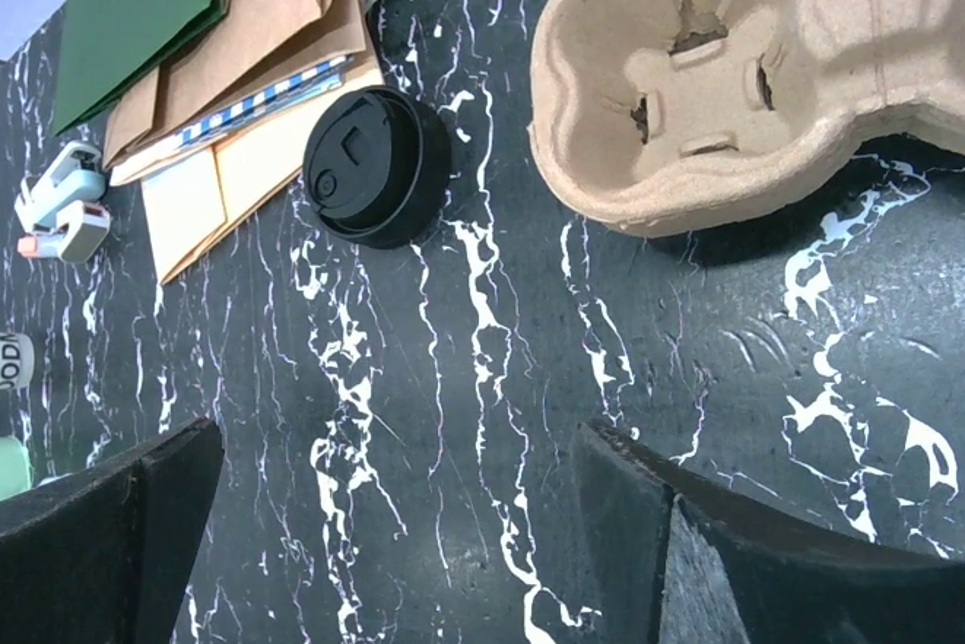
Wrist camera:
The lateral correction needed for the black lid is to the left.
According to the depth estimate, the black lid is 337 mm from the camera.
